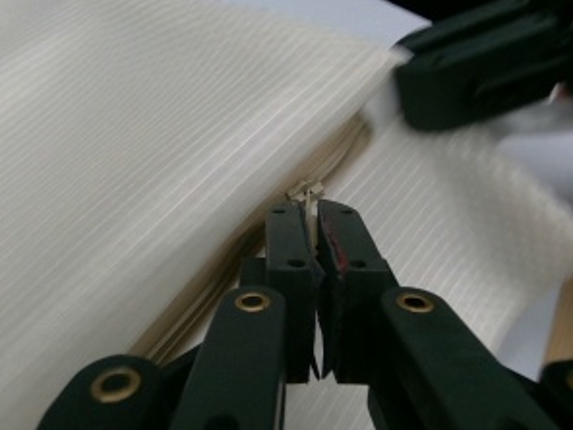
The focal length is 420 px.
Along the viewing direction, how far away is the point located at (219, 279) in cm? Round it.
11cm

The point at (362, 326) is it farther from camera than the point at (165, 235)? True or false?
false

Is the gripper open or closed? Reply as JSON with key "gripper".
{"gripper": "closed"}

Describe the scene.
A dark gripper with brass-coloured fittings reaches toward a white, finely striped, flexible material with a tan opening or seam running along it. The jaws meet at a small metallic-looking piece on the seam. Another dark gripper-like part is blurred at the upper right.

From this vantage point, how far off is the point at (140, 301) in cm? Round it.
10cm

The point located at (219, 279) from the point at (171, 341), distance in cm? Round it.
2cm

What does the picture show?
It shows a dark robotic gripper at a small metallic-looking piece along the tan seam of a white striped item.

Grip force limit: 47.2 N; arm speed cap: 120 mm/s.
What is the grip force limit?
47.2 N

